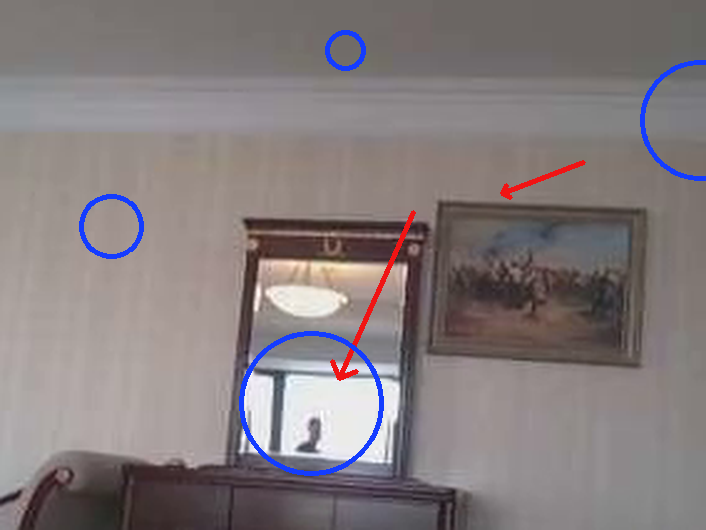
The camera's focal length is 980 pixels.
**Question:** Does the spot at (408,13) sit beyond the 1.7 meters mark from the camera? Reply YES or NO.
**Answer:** YES.

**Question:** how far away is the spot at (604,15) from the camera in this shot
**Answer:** That's 3.34 meters.

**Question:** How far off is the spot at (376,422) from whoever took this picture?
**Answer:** Close to 3.68 meters.

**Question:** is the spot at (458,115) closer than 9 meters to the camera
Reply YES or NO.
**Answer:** YES.

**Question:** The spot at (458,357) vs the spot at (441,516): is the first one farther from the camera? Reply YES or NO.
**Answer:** YES.

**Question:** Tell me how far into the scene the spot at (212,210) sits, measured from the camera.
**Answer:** Close to 4.05 meters.

